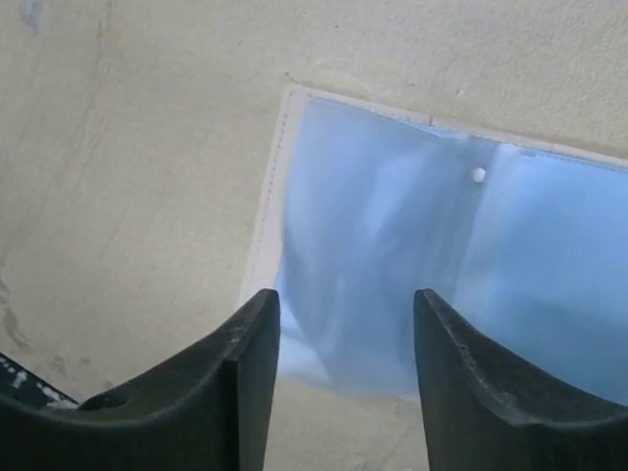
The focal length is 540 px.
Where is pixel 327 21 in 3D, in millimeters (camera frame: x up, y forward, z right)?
(81, 206, 6)

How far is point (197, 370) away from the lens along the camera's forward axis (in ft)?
0.295

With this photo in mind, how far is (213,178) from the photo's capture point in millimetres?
234

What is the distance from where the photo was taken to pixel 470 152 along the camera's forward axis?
0.185 metres

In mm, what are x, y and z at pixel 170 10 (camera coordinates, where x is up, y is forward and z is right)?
(97, 238, -61)

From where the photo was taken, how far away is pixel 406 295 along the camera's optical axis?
0.657 ft

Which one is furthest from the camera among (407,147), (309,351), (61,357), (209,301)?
(61,357)

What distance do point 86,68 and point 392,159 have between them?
0.158 metres

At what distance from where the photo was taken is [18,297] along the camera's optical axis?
11.68 inches

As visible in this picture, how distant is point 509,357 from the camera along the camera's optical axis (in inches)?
3.69

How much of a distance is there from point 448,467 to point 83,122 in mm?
234

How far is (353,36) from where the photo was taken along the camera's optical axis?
0.202m

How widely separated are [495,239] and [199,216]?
126mm

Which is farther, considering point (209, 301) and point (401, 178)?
point (209, 301)

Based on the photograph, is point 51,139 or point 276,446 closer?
point 276,446

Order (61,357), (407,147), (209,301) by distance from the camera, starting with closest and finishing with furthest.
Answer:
(407,147) < (209,301) < (61,357)

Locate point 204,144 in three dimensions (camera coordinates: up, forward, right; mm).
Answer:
(39, 235, -46)

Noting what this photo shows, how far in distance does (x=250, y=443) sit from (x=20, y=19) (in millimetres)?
262

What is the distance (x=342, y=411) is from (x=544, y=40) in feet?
0.510

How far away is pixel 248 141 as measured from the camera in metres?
0.225

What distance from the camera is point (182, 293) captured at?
247 millimetres

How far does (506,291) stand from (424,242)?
0.033 m

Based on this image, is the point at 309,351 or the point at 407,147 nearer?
the point at 407,147
